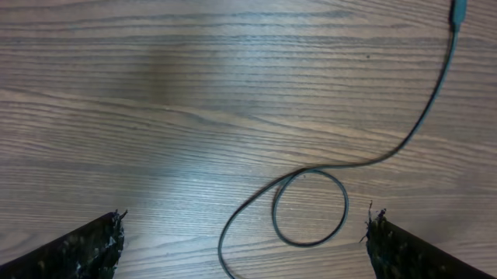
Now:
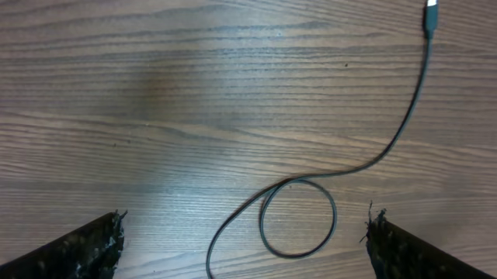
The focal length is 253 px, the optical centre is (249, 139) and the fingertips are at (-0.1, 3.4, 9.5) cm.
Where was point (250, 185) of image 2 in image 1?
[265, 173]
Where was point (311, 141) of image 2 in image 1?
[328, 132]
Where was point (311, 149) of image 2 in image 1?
[327, 139]
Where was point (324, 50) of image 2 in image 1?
[347, 40]
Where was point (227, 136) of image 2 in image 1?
[244, 124]
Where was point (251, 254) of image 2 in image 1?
[263, 241]
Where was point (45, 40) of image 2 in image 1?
[70, 20]
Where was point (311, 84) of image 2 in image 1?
[332, 75]
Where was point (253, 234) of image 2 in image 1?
[265, 221]
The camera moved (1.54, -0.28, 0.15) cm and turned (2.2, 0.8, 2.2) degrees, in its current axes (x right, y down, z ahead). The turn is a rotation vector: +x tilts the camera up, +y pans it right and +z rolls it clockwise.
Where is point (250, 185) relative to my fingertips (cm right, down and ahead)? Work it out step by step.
Match in image 1: (265, 173)
Lens distortion: small
With the camera's turn undone = (265, 173) rotated by (-2.2, -0.8, -2.2) degrees = (263, 182)
Shift in x = 263 - 250 = 13 px
Pixels from centre = 263 - 249 = 14 px
Depth = (focal length × move right - pixels from centre × move ahead) / shift = (253 × 1.54 - 14 × 0.15) / 13 = (389.62 - 2.1) / 13 = 387.52 / 13 = 29.8 cm
Right of the camera = (x - centre x) × depth / focal length = (250 - 249) × 29.8 / 253 = 0.1 cm
Down from the camera = (y - centre y) × depth / focal length = (185 - 139) × 29.8 / 253 = 5.4 cm
Offset = (right, down, depth) - fingertips = (0.1, 5.4, 29.8) - (-0.1, 3.4, 9.5) = (0.2, 2.0, 20.3) cm
Between the fingers? no
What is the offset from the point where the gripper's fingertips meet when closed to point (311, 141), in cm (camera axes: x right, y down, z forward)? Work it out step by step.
Match in image 1: (328, 132)
Lens distortion: small
With the camera's turn undone = (328, 132) rotated by (-2.2, -0.8, -2.2) degrees = (324, 139)
Shift in x = 324 - 311 = 13 px
Pixels from centre = 324 - 249 = 75 px
Depth = (focal length × move right - pixels from centre × move ahead) / shift = (253 × 1.54 - 75 × 0.15) / 13 = (389.62 - 11.25) / 13 = 378.37 / 13 = 29.1 cm
Right of the camera = (x - centre x) × depth / focal length = (311 - 249) × 29.1 / 253 = 7.1 cm
Down from the camera = (y - centre y) × depth / focal length = (141 - 139) × 29.1 / 253 = 0.2 cm
Offset = (right, down, depth) - fingertips = (7.1, 0.2, 29.1) - (-0.1, 3.4, 9.5) = (7.2, -3.2, 19.6) cm
Between the fingers? no
